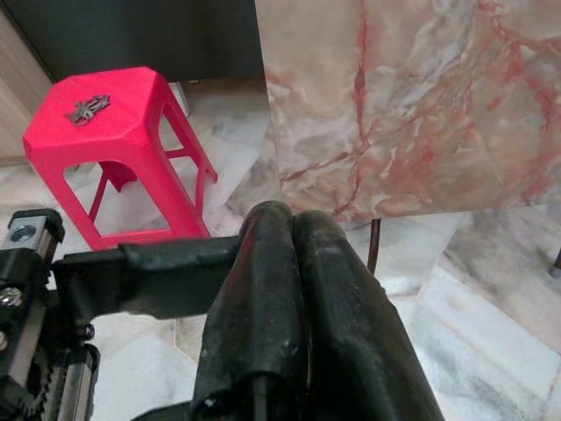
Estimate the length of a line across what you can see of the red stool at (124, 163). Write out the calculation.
True size ≈ 38.3 cm
Opposite edges: (58, 200), (190, 127)
Size in the image = √((190 - 58)² + (200 - 127)²) = 151 px
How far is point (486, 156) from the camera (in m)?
0.629
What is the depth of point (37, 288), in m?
0.096
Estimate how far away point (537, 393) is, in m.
0.720
